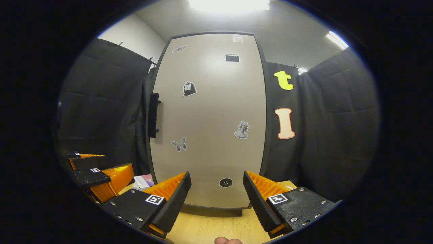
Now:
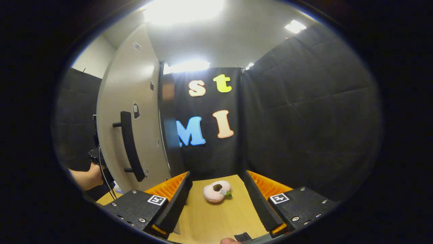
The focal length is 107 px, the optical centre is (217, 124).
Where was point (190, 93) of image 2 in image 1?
hidden
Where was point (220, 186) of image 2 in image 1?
hidden
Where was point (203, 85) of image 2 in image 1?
hidden
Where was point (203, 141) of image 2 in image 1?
hidden
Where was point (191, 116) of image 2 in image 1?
hidden
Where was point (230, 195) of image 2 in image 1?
hidden
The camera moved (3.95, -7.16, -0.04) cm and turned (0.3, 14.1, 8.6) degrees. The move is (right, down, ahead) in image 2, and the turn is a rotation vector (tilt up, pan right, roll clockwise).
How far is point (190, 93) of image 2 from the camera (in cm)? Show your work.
Match in image 1: hidden, so can't triangulate
Depth ≈ 108.4 cm
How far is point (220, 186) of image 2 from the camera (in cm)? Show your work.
Match in image 1: hidden, so can't triangulate
Depth ≈ 55.5 cm
